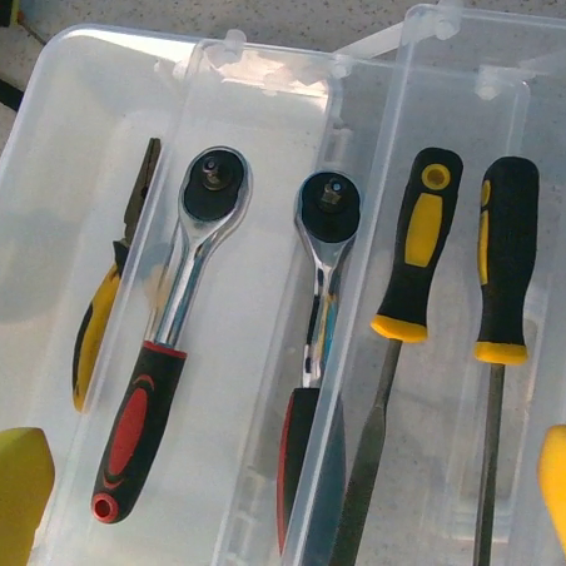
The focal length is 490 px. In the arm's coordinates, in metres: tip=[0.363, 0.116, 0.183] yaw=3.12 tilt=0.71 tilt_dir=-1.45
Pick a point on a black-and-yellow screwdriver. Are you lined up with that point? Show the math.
Black-and-yellow screwdriver: pixel (511, 183)
Where the gripper would land, going straight down: (313, 433)
Offset right in the picture ≈ 0.059 m
Offset up in the picture ≈ 0.070 m
Picture right, in the arm's axes = (cos(yaw), sin(yaw)) = (cos(3.12), sin(3.12)) = (-1.000, 0.022)
Picture up, in the arm's axes = (-sin(yaw), cos(yaw)) = (-0.022, -1.000)
Move = offset right × picture right + offset up × picture up = 0.059 × (-1.000, 0.022) + 0.070 × (-0.022, -1.000) = (-0.061, -0.069) m
Target = tip + move = (0.363, 0.116) + (-0.061, -0.069) = (0.302, 0.047) m
Length of the move = √((-0.061)² + (-0.069)²) = 0.092 m
Lined up (within 0.02 m)? 0.092 ≥ 0.02, so no
